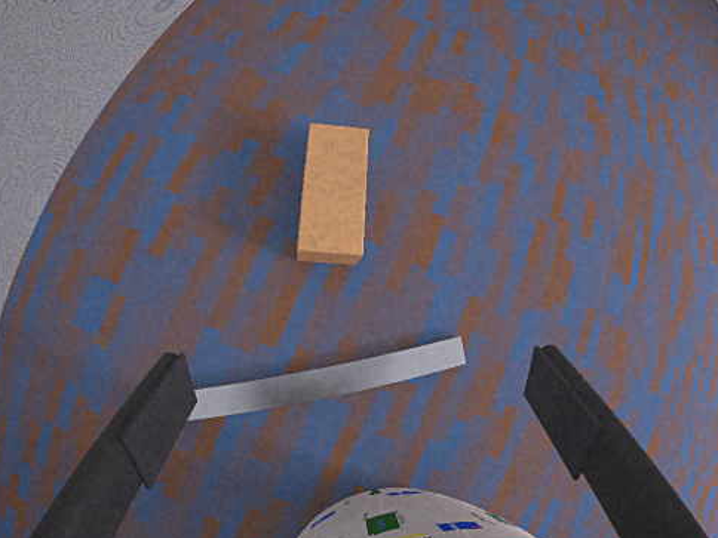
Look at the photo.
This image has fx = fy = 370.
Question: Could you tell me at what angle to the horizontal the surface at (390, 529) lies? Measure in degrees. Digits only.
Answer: 85

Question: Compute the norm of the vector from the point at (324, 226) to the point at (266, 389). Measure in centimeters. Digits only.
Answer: 9.9

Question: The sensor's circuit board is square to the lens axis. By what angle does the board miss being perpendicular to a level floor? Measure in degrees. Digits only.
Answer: 77

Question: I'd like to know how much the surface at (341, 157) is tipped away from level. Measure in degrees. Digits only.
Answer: 0

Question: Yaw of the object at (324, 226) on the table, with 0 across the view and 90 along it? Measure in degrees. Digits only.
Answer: 87

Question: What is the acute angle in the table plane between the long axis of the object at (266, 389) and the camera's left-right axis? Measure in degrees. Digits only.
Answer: 12

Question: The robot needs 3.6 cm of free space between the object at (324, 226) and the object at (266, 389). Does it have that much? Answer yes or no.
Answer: Yes.

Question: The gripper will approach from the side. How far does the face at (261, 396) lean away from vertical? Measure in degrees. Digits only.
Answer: 90

